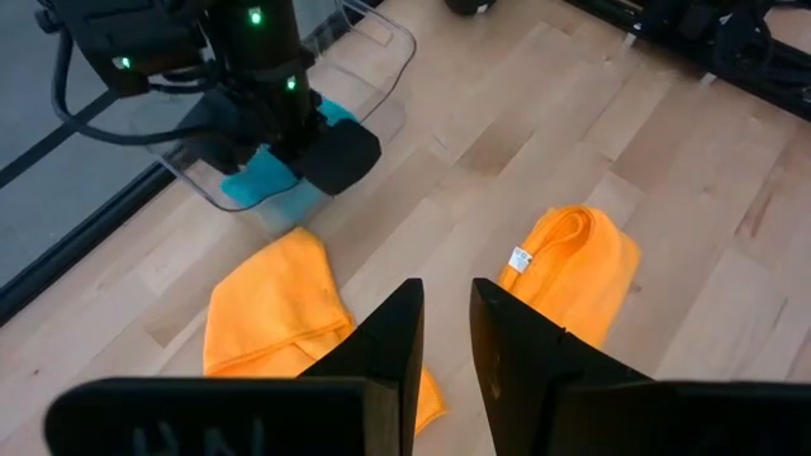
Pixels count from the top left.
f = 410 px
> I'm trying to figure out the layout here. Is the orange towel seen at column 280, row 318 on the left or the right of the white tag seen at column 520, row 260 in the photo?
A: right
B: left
B: left
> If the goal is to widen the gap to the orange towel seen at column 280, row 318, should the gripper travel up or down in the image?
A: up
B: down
A: up
